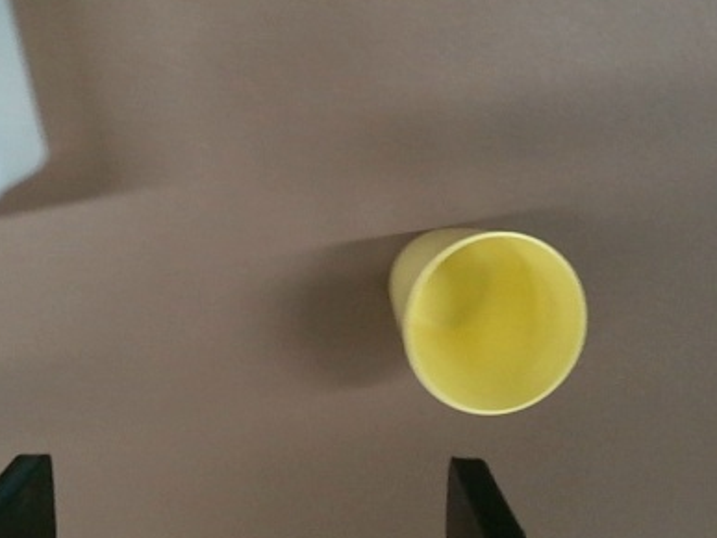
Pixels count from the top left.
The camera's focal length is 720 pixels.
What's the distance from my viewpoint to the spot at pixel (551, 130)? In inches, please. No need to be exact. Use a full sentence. Relative to the camera, the spot at pixel (551, 130) sits at a depth of 15 inches.
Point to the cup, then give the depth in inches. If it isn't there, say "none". (488, 318), 15 inches
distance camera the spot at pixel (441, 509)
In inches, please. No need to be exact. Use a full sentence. The spot at pixel (441, 509) is at a depth of 16 inches.
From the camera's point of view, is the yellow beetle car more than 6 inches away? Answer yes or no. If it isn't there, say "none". none
